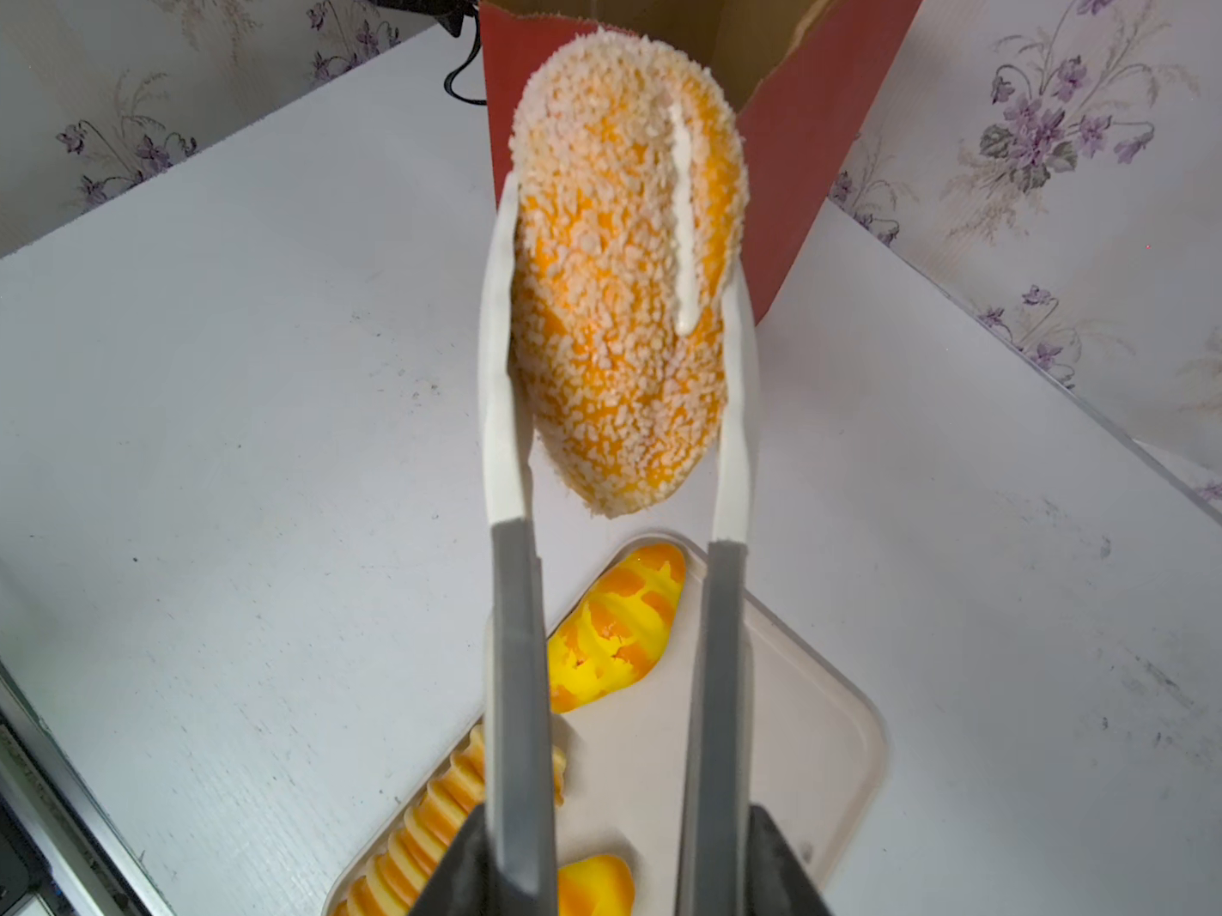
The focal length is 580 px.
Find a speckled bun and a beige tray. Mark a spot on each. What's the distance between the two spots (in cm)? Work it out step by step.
Speckled bun: at (625, 383), depth ~ 12.1 cm
Beige tray: at (820, 737), depth ~ 38.9 cm
Gap in the image plane ~ 21.8 cm
Depth gap = 38.9 - 12.1 = 26.8 cm
Total distance = sqrt(gap in the image plane**2 + depth gap**2) = sqrt(21.8**2 + 26.8**2) = 34.5 cm
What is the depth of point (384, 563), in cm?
39.4
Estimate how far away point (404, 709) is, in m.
0.366
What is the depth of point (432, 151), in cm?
51.7
